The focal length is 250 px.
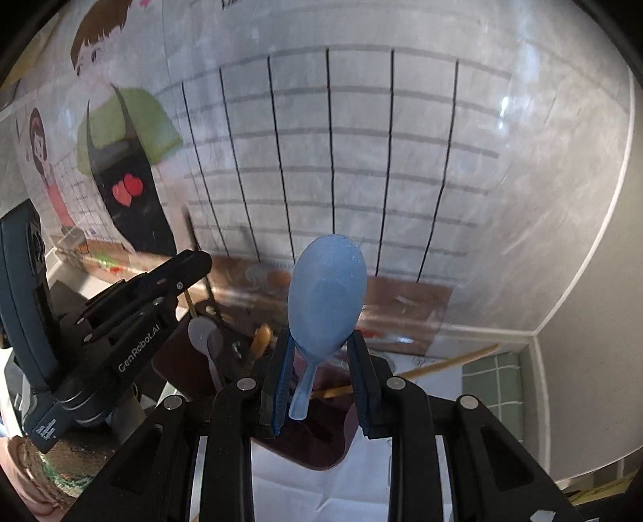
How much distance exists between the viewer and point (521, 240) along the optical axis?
0.518 feet

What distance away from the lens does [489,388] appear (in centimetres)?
22.1

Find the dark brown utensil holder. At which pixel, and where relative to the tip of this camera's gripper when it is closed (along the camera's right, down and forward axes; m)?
(318,438), offset (-0.003, 0.080, 0.017)

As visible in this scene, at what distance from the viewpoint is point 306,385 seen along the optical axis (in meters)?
0.124

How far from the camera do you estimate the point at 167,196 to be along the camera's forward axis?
0.739 feet

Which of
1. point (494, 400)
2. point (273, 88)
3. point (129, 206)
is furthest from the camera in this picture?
point (129, 206)

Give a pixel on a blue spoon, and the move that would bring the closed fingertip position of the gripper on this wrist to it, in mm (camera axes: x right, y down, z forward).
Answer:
(326, 293), offset (2, -28, -22)

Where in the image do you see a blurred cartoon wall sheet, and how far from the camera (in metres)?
[362,160], 0.160 metres

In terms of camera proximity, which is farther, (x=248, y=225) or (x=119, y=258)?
(x=119, y=258)

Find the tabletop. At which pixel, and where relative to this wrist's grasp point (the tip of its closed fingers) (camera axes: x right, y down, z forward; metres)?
[438,386], offset (0.141, 0.100, 0.122)

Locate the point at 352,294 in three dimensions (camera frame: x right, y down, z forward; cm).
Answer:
(1.4, 1.0, 11.0)

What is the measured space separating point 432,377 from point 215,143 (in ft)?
1.102

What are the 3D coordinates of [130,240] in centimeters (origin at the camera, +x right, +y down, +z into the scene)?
(-29.9, -5.1, 30.5)

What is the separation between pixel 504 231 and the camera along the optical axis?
16.0 cm

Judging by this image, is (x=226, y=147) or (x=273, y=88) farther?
(x=226, y=147)

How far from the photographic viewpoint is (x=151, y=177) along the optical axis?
0.694 ft

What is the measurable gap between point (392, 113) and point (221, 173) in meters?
0.147

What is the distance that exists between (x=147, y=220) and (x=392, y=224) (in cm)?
29.4

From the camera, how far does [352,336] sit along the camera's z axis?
11.2cm

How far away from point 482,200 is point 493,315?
14.5 cm

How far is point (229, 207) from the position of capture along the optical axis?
0.715ft
